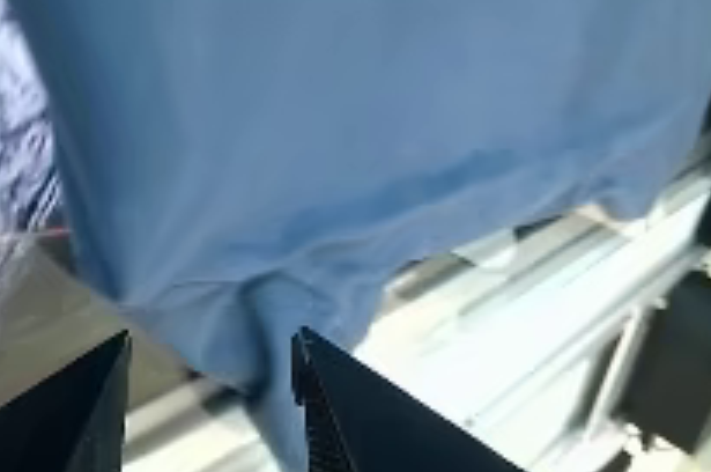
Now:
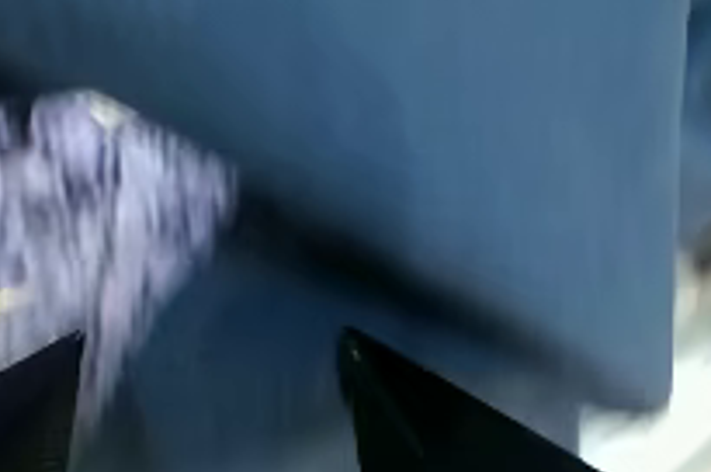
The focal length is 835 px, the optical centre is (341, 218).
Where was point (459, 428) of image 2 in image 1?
on the gripper
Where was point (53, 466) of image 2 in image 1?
on the gripper
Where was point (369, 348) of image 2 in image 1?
on the gripper
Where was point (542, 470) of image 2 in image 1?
on the gripper
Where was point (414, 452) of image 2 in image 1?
on the gripper
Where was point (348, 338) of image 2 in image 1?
on the gripper
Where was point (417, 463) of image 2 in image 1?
on the gripper
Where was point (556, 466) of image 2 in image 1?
on the gripper
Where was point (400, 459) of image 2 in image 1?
on the gripper
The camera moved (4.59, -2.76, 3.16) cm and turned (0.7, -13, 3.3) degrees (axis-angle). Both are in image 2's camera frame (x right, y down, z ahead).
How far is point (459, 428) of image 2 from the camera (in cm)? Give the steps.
In image 1: it moves with the camera, so can't triangulate
Depth ≈ 11.8 cm
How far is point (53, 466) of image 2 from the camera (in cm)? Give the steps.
In image 1: it moves with the camera, so can't triangulate
Depth ≈ 14.0 cm
